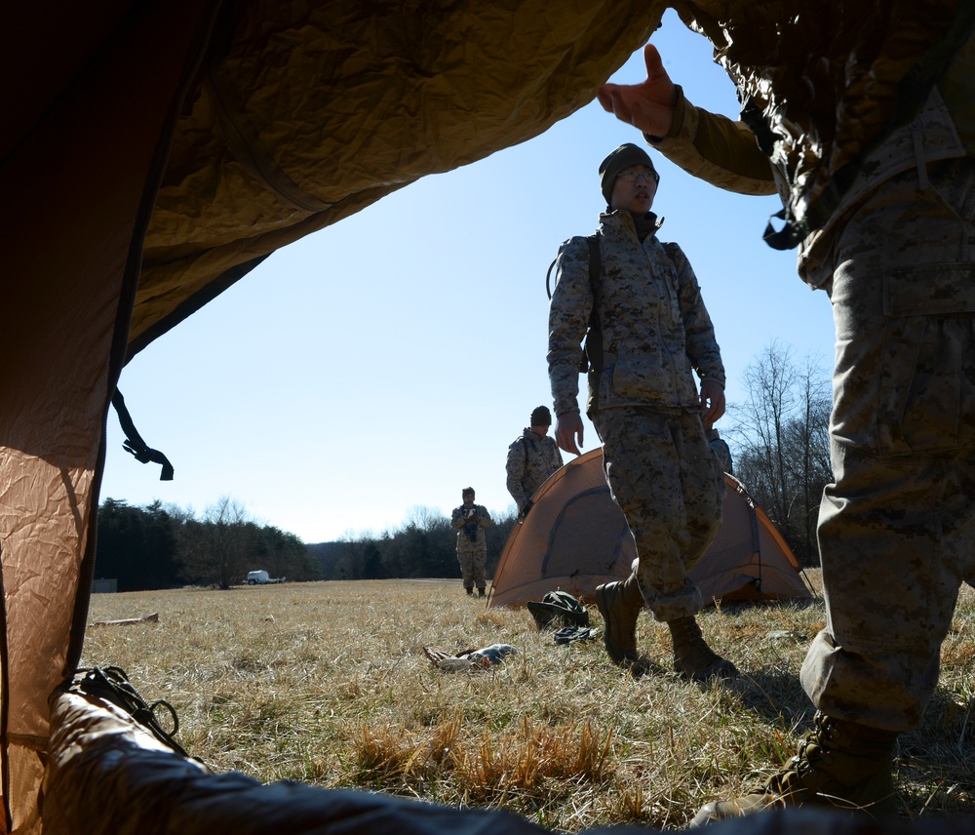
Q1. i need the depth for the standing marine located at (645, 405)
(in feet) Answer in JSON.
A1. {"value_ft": 10.3}

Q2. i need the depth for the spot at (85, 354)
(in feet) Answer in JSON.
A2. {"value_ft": 5.6}

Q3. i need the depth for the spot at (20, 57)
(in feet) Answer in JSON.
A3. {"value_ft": 6.1}

